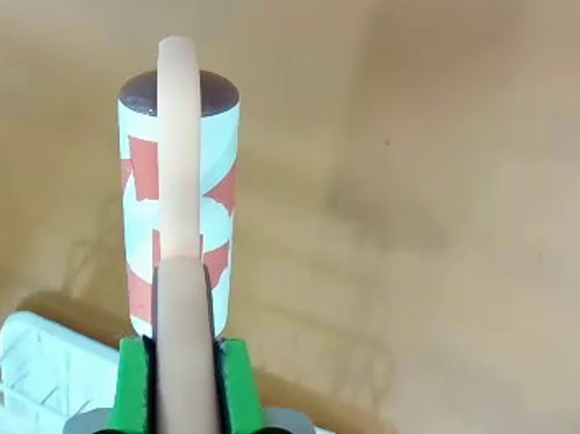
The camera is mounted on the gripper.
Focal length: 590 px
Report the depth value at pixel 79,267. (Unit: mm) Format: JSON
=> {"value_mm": 386}
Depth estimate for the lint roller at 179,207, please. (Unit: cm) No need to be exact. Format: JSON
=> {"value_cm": 16}
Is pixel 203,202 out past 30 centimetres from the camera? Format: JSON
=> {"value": false}
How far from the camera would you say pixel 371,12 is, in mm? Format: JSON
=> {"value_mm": 264}
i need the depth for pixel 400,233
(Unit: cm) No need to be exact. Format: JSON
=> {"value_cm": 31}
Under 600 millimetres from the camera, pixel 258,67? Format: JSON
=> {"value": true}
